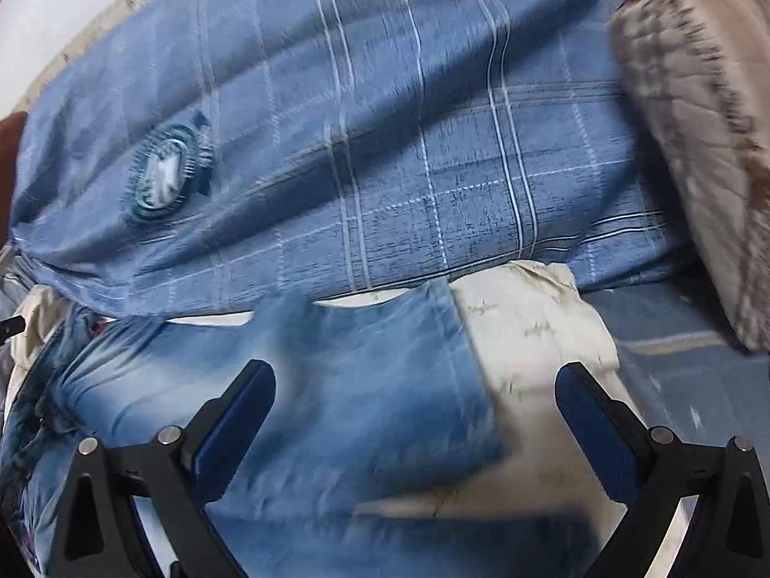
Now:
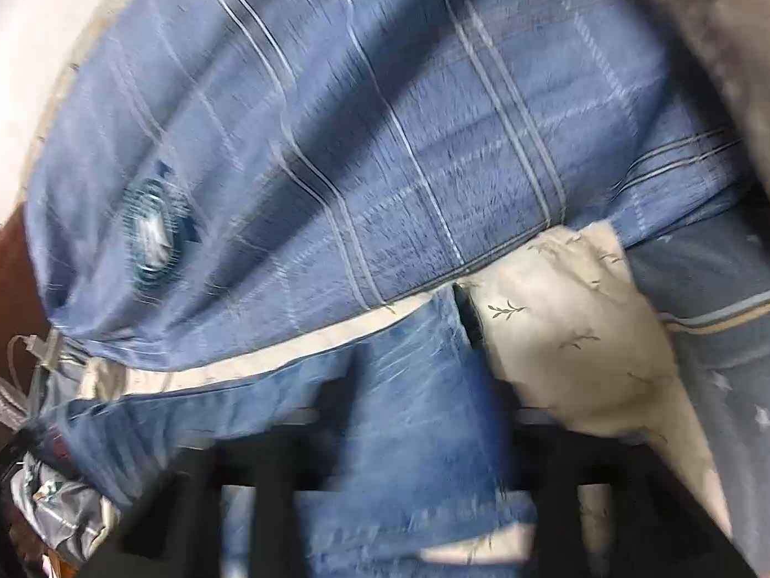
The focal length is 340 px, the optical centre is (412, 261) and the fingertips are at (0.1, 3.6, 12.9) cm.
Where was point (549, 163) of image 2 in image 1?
[531, 205]
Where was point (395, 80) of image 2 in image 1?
[432, 113]
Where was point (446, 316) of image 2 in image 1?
[437, 296]
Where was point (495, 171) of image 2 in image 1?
[489, 201]
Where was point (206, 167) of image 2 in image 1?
[244, 131]
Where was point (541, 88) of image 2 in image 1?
[538, 148]
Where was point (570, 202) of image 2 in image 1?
[540, 239]
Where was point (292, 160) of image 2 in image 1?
[336, 142]
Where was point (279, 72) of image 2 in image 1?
[342, 76]
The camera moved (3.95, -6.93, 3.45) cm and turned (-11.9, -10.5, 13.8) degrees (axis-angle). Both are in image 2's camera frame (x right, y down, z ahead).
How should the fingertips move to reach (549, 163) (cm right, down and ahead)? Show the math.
In image 1: (531, 205)
Lens distortion: small
With the camera's turn undone = (531, 205) rotated by (11.9, 10.5, -13.8) degrees = (588, 80)
Disparity in y = 80 - 163 = -83 px
Pixels from centre = 80 - 261 = -181 px
Depth = (focal length * move down - pixels from centre * move ahead) / disparity = (340 * (-6.93) - (-181) * 3.45) / (-83) = (-2356.2 - (-624.45)) / (-83) = -1731.75 / (-83) = 20.9 cm
Right of the camera ≈ 9.3 cm
Down from the camera ≈ -6.7 cm
Offset = (right, down, depth) - fingertips = (9.3, -6.7, 20.9) - (0.1, 3.6, 12.9) = (9.2, -10.3, 8.0) cm
Between the fingers? no
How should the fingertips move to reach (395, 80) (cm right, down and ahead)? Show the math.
In image 1: (432, 113)
Lens distortion: significant, but it mostly cancels in the depth
With the camera's turn undone = (432, 113) rotated by (11.9, 10.5, -13.8) degrees = (451, 7)
Disparity in y = 7 - 80 = -73 px
Pixels from centre = 7 - 261 = -254 px
Depth = (focal length * move down - pixels from centre * move ahead) / disparity = (340 * (-6.93) - (-254) * 3.45) / (-73) = (-2356.2 - (-876.3)) / (-73) = -1479.9 / (-73) = 20.3 cm
Right of the camera ≈ -1.2 cm
Down from the camera ≈ -12.1 cm
Offset = (right, down, depth) - fingertips = (-1.2, -12.1, 20.3) - (0.1, 3.6, 12.9) = (-1.3, -15.7, 7.4) cm
Between the fingers? no
